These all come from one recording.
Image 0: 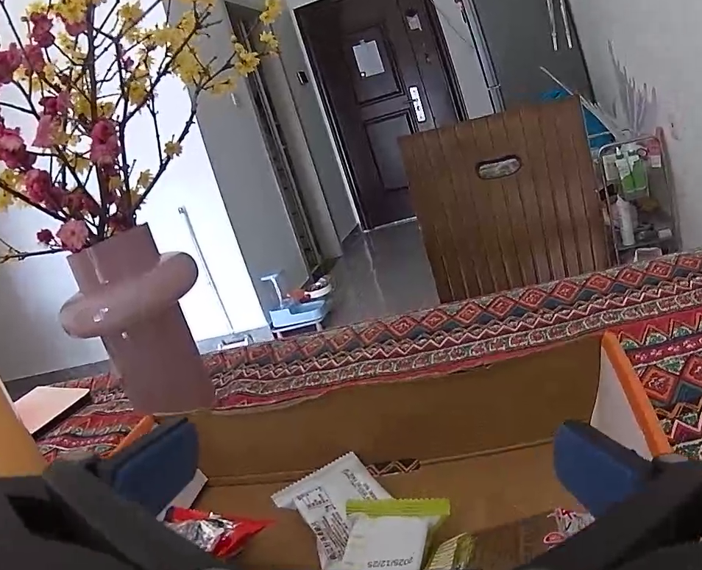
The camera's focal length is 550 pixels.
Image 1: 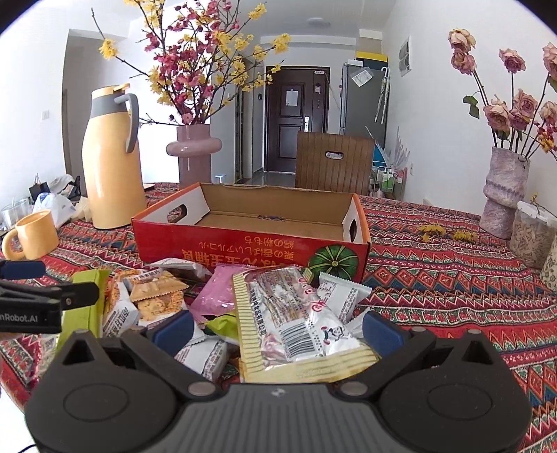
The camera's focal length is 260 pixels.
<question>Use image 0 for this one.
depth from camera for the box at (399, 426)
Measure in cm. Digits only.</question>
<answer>34.3</answer>
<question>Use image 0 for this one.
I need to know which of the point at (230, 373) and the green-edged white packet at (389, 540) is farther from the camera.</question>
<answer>point at (230, 373)</answer>
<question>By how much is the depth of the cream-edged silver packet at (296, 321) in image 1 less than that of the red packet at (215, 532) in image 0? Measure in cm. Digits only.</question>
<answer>7.2</answer>
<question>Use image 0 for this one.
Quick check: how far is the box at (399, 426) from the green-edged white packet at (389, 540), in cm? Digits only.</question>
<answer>9.7</answer>
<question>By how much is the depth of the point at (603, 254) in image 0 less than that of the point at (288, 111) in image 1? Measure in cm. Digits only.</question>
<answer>330.3</answer>
